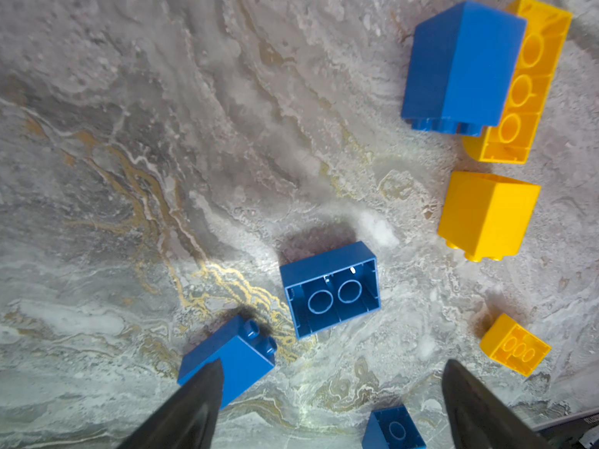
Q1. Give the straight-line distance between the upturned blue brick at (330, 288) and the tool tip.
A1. 4.8 centimeters

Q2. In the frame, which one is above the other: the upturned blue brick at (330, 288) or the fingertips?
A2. the upturned blue brick at (330, 288)

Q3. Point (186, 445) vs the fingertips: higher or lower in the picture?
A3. lower

